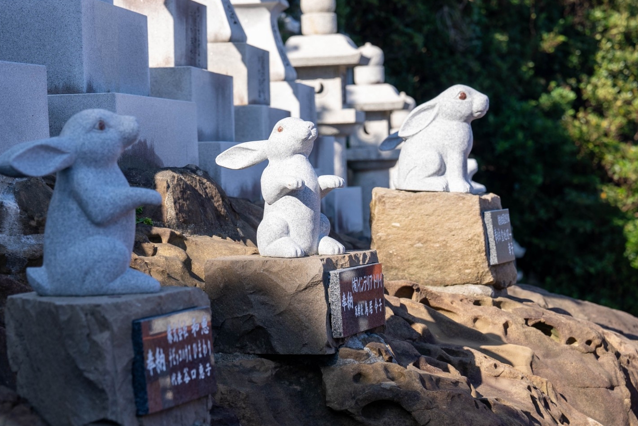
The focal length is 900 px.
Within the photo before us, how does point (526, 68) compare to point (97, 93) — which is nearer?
point (97, 93)

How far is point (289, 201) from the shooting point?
4143 mm

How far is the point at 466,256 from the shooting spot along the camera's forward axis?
233 inches

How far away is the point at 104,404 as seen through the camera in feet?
9.20

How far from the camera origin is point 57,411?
2885mm

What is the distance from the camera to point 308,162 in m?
4.26

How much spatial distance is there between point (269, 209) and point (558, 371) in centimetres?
216

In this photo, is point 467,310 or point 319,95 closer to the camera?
point 467,310

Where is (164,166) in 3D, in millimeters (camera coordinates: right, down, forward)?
(-900, -275, 5271)

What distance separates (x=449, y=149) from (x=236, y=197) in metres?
1.47

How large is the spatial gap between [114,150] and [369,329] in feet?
5.62

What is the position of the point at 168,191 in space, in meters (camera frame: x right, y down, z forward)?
(-0.81, -0.12, 4.89)

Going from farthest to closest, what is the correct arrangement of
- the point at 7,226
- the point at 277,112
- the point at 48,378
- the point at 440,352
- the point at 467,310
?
the point at 277,112
the point at 467,310
the point at 440,352
the point at 7,226
the point at 48,378

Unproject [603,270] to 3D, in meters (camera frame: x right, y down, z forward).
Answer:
(3.72, 0.75, 11.71)

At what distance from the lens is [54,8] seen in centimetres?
475

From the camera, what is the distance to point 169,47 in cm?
595

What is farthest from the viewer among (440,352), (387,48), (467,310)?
(387,48)

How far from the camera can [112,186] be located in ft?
10.1

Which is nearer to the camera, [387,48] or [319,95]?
[319,95]

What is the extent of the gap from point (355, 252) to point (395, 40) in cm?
828

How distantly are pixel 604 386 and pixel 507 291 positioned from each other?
1503 mm

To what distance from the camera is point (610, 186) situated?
1186 centimetres

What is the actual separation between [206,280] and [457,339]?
1.88 m
